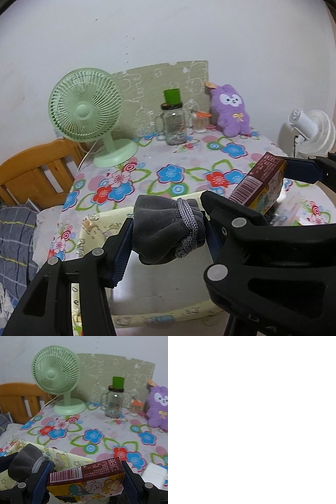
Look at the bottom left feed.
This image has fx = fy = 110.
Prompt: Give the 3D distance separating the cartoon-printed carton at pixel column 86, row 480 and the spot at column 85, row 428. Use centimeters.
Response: 36.9 centimeters.

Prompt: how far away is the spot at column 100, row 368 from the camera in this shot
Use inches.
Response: 22.0 inches.

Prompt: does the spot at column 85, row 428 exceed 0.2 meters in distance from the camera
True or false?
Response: True.

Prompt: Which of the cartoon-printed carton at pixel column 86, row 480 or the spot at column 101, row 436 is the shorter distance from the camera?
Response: The cartoon-printed carton at pixel column 86, row 480.

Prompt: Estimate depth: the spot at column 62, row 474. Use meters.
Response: 0.095 meters.

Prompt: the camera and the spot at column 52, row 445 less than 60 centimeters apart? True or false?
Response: True.

